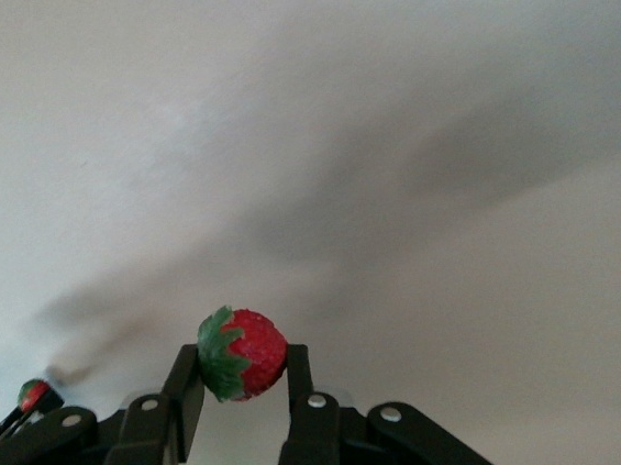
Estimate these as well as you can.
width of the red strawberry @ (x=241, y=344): 1.1 inches.
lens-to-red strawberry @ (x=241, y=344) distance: 5.5 inches.
